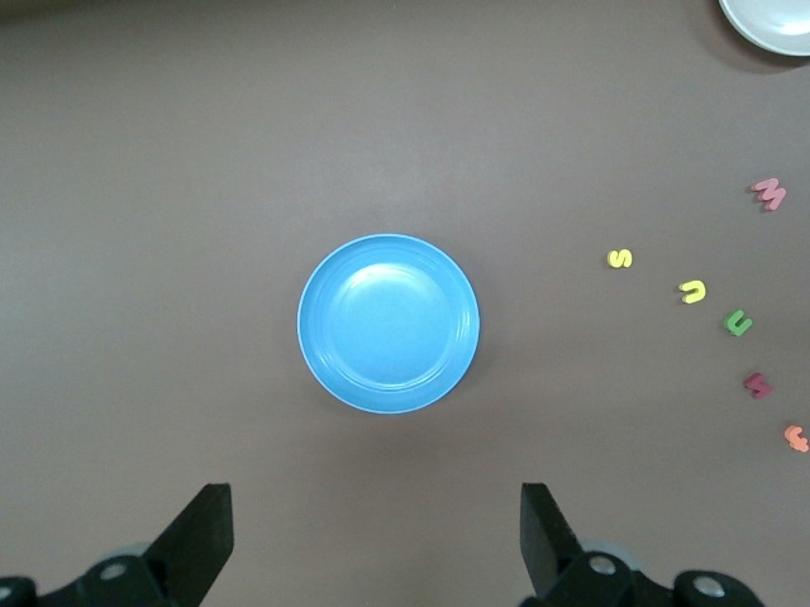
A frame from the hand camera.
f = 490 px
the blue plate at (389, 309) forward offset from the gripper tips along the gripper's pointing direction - 39 centimeters.
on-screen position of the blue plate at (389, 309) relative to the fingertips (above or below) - Above.
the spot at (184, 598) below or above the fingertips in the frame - Below.
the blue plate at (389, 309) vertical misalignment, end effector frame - 3 centimeters up.
